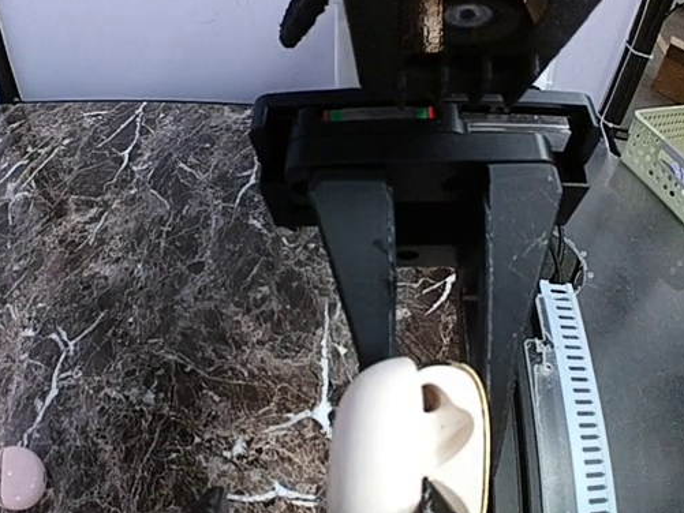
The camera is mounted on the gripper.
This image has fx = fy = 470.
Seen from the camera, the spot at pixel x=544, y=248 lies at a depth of 107mm.
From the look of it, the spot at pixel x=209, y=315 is 382mm from the camera.
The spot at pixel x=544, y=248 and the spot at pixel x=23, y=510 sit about 362mm from each other.
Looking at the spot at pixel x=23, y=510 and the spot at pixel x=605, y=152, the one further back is the spot at pixel x=605, y=152.
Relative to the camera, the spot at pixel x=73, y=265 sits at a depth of 402mm.
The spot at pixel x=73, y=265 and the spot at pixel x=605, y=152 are 717mm apart.
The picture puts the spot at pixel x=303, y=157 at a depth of 116mm.
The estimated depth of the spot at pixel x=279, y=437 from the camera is 319mm.
